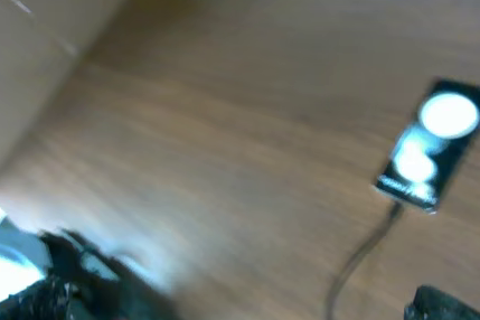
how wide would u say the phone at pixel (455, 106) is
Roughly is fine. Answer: 7 cm.
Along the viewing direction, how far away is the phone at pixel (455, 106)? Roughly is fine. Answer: 43 cm.
